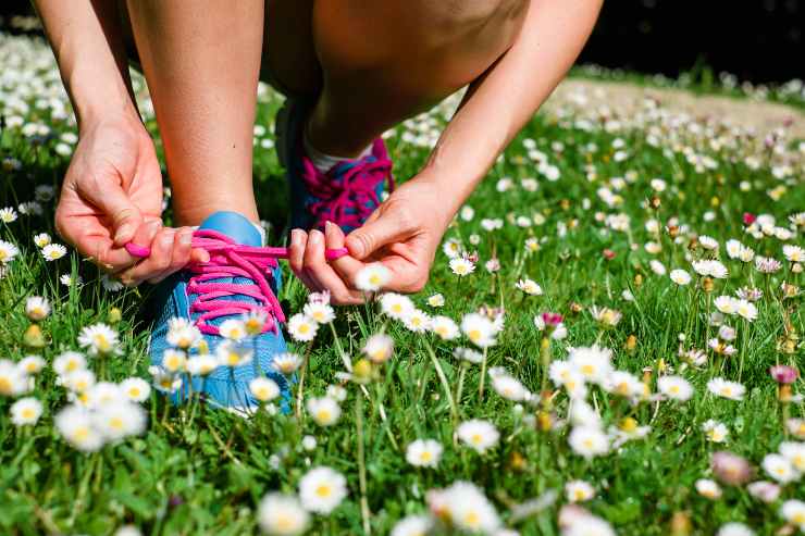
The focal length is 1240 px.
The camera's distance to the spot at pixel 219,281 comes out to 87 cm.
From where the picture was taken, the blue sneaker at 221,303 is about 86 cm away.
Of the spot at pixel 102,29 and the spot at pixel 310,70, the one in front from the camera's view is the spot at pixel 102,29.
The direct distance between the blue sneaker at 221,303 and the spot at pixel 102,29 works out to 25 cm.
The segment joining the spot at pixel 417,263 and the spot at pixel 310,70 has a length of 31 cm.
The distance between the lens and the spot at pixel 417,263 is 89 cm.
